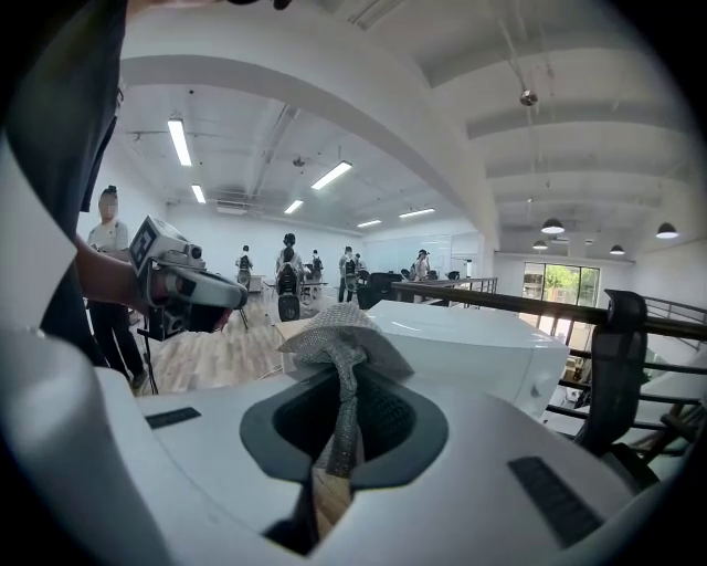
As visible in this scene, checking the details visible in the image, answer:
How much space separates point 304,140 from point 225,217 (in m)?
3.84

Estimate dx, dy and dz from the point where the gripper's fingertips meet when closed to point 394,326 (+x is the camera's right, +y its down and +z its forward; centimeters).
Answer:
(9.6, 4.2, 23.4)

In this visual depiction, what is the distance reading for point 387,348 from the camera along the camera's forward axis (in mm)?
97

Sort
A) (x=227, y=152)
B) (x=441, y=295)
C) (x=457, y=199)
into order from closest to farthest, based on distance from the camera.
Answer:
(x=441, y=295) → (x=457, y=199) → (x=227, y=152)

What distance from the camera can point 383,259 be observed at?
6.53 meters

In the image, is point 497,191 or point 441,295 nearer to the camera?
point 441,295

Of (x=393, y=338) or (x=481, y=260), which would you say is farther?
(x=481, y=260)

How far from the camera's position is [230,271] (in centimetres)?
482.5

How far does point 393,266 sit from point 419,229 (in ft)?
5.55

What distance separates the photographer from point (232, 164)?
295.5cm

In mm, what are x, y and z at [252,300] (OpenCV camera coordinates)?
(-2996, 551, 4567)

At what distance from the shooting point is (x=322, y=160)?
3.46 metres

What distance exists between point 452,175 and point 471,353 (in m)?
2.41

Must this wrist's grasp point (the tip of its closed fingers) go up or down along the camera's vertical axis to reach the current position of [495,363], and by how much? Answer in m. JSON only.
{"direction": "down", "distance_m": 0.095}

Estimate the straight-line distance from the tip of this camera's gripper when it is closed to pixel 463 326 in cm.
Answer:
35.1

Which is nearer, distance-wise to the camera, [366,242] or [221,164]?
[221,164]

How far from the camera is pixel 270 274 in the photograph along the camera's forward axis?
5.54 metres

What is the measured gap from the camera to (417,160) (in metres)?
1.36

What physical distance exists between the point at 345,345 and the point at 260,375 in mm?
1938

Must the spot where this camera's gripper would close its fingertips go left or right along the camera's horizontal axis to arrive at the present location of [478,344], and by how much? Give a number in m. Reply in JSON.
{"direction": "right", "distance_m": 0.230}

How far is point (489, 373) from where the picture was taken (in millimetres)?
235

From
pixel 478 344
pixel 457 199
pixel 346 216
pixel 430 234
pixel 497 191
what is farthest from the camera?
pixel 346 216

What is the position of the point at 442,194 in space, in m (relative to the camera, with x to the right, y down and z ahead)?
(1.224, -1.195, 1.966)

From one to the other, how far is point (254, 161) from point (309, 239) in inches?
135.16

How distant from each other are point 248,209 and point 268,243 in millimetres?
1366

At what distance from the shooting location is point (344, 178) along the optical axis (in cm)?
430.9

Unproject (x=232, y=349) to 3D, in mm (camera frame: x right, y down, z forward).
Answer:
(-1610, 916, 1876)
